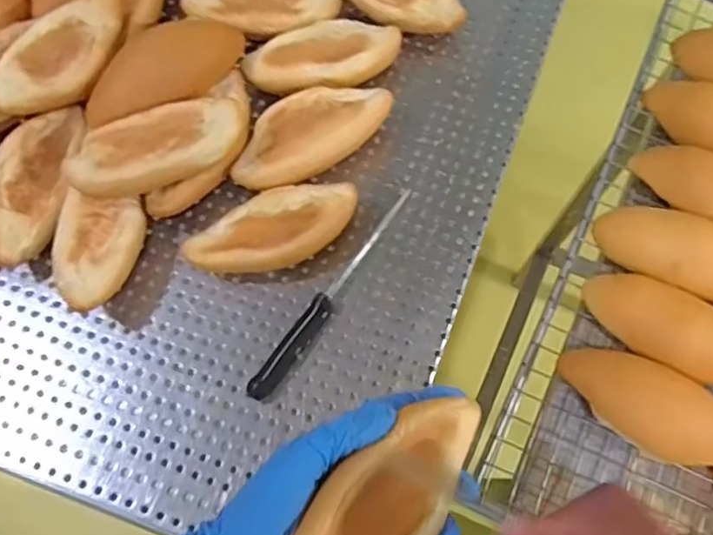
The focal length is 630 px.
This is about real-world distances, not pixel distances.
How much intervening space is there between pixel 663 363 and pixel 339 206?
28.5 centimetres

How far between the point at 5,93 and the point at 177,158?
16.3 cm

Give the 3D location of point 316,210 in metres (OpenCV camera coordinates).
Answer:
(-0.033, -0.048, 0.525)

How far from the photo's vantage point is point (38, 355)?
1.784ft

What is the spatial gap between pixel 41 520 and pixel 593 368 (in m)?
1.661

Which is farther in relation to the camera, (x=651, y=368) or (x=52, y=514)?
(x=52, y=514)

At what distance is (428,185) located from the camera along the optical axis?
0.572m

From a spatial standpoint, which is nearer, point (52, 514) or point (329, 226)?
point (329, 226)

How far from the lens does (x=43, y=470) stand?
51.3cm

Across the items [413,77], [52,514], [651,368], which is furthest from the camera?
[52,514]

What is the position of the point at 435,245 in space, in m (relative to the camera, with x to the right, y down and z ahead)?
(0.070, -0.019, 0.554)

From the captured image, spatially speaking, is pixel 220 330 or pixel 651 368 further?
pixel 220 330

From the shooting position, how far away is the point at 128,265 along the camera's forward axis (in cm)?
52.1

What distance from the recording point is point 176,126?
508mm

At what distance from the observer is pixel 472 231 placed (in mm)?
555

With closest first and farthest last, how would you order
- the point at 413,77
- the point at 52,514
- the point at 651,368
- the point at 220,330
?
1. the point at 651,368
2. the point at 220,330
3. the point at 413,77
4. the point at 52,514

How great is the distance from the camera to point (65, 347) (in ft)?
1.791

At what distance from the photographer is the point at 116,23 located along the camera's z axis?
1.808 ft

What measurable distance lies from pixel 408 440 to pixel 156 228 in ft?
1.095

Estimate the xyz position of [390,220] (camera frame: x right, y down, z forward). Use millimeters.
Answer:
(31, -42, 563)

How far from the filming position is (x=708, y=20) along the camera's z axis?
1.955ft

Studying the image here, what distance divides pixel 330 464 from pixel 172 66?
37.7 cm

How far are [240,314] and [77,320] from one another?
5.37 inches
